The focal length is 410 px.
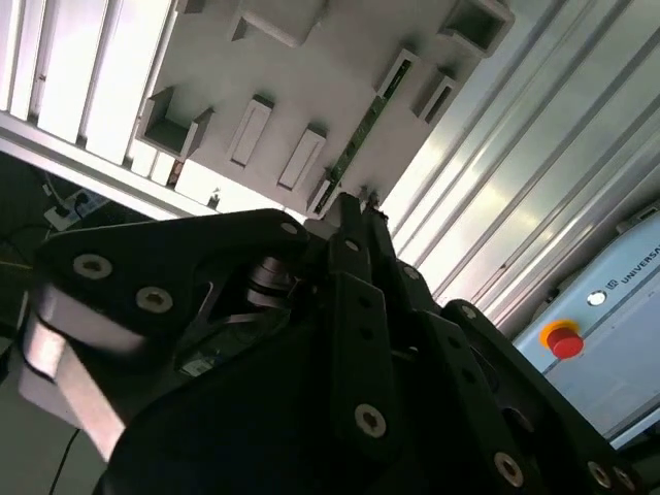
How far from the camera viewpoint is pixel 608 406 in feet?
1.515

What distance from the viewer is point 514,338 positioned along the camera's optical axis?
0.450 meters

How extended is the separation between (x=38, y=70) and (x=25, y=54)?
13 millimetres

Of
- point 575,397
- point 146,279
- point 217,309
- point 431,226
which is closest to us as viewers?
point 146,279

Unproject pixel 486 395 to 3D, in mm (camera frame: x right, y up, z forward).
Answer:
(31, -30, 80)

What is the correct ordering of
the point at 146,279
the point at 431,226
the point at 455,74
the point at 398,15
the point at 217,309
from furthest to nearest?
the point at 431,226, the point at 455,74, the point at 398,15, the point at 217,309, the point at 146,279

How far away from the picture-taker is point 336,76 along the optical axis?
30.6 centimetres

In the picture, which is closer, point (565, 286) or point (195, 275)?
point (195, 275)

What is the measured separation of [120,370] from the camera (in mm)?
68

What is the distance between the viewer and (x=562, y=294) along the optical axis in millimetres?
380

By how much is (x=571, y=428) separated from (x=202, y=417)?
0.079 metres

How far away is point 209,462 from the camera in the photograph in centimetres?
5.5

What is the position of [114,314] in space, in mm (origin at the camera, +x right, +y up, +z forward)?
(-34, -11, 65)

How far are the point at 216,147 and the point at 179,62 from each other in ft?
0.223

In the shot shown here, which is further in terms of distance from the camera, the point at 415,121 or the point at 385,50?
the point at 415,121

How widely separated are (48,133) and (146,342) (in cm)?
35.9

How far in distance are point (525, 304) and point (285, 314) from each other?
0.389 meters

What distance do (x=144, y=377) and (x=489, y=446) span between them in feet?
0.195

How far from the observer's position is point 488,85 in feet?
1.040

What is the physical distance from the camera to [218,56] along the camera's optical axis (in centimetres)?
30.0

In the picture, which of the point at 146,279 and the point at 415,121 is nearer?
the point at 146,279

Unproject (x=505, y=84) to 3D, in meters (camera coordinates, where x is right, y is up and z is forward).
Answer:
(0.139, 0.126, 0.317)

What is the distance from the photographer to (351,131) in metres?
0.327
